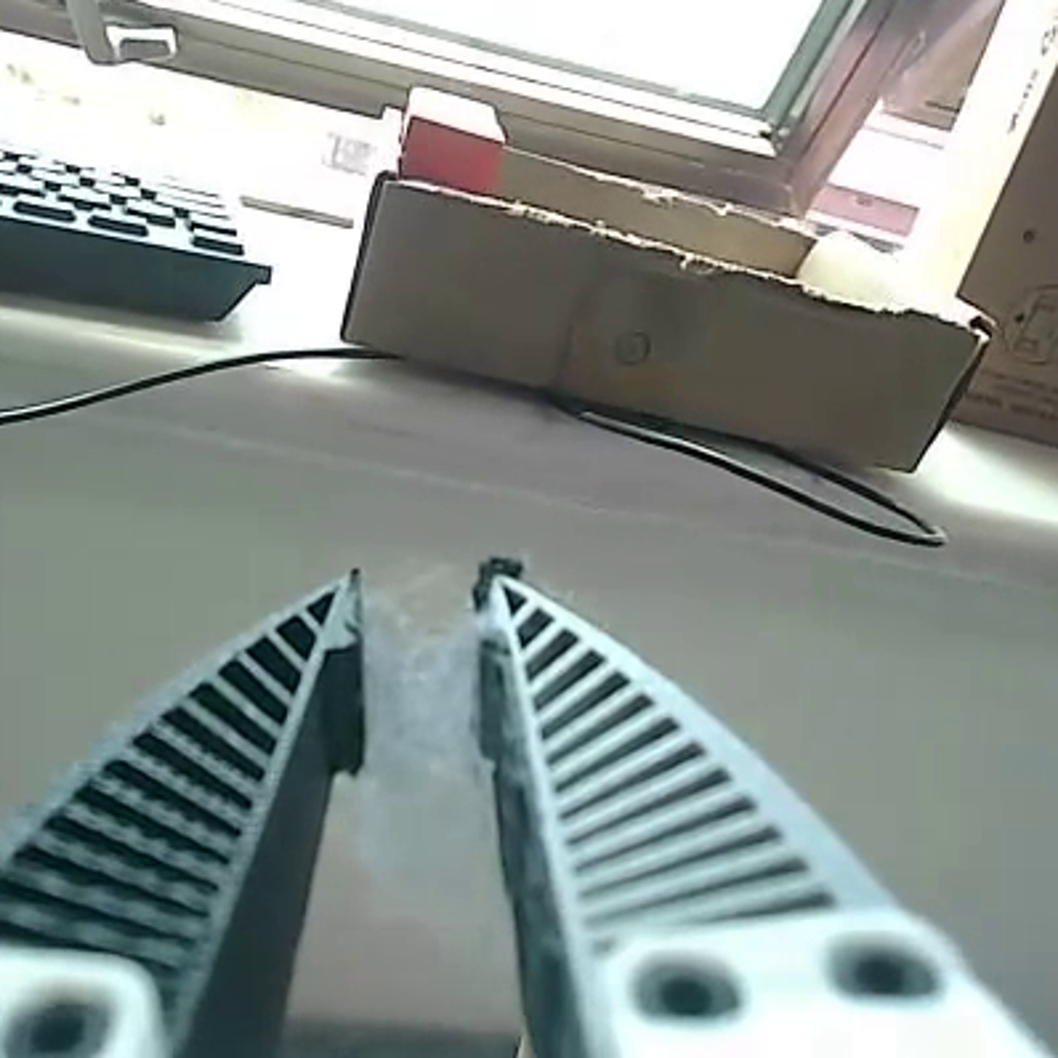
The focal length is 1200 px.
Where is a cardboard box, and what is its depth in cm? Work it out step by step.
Location: (631, 299)
Edges: (366, 231), (965, 379)
Size in pixels = √((965 - 366)² + (379 - 231)²) = 617 px
True size ≈ 18.2 cm
Distance from the camera = focal length × true size / size in pixels = 1200 × 18.2 / 617 = 35.4 cm
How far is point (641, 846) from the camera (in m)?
0.091
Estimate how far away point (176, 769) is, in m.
0.102
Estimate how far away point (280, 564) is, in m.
0.382
